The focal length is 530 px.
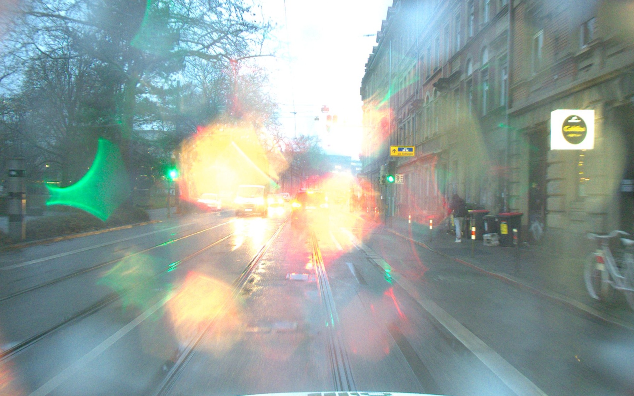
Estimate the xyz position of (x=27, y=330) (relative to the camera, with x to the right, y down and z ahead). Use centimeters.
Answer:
(-331, 145, 599)

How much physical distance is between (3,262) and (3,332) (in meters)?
6.73

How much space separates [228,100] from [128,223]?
26.1 metres

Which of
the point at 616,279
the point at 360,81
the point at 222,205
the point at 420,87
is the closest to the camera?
the point at 616,279

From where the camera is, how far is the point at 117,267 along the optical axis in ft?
34.6

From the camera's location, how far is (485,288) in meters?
9.68

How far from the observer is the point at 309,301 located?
7880mm

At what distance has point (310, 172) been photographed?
24.6m

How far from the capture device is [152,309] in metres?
6.78

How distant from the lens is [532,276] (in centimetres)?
1052

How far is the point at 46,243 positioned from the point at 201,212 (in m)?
23.8

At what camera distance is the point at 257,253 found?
13.9m

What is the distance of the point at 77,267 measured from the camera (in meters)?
10.8

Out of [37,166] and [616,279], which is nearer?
[616,279]

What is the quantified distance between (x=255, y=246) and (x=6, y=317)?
9734mm

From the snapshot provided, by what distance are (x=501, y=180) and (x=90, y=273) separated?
14872mm

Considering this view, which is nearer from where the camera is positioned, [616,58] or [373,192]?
[616,58]

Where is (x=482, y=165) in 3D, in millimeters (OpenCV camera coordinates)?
(6529, -1144, 21734)

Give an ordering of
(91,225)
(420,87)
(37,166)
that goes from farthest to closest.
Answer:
(420,87), (91,225), (37,166)

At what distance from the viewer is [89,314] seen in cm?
659

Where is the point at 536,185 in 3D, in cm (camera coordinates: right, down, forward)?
(688, -28, 1715)

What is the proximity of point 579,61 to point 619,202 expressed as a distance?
3877 mm

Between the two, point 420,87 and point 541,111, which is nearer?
point 541,111
